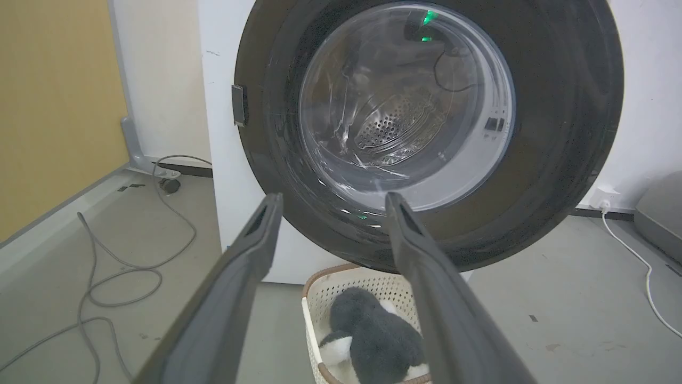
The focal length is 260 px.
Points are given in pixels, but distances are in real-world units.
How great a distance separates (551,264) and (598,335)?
0.895 feet

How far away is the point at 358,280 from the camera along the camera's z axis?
0.603 m

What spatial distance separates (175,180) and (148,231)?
0.261 metres

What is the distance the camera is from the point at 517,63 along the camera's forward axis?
0.360 m

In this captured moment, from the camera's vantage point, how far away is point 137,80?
36.23 inches

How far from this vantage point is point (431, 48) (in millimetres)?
411

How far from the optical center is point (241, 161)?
1.595ft

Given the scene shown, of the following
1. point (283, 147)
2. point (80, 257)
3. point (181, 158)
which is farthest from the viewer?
point (181, 158)

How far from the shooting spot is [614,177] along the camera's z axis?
112.7cm

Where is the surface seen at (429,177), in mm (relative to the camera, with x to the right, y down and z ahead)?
(180, -18, 516)

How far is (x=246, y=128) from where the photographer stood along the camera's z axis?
16.62 inches

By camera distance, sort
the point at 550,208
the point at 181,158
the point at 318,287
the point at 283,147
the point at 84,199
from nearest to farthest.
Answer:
the point at 550,208 < the point at 283,147 < the point at 318,287 < the point at 84,199 < the point at 181,158

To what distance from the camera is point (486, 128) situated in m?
0.458

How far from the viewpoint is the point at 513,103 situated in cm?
39.8

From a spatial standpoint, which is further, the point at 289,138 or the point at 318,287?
the point at 318,287

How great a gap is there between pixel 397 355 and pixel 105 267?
2.525 ft

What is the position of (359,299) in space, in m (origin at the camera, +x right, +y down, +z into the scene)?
(0.046, 0.244, 0.567)

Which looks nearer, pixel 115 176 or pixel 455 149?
pixel 455 149

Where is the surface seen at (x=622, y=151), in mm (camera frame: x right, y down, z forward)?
(1231, -158, 1058)

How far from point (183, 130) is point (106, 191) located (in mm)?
349

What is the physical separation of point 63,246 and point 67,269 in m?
0.111

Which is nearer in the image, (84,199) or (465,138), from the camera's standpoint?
(465,138)

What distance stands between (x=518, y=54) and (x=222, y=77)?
438mm
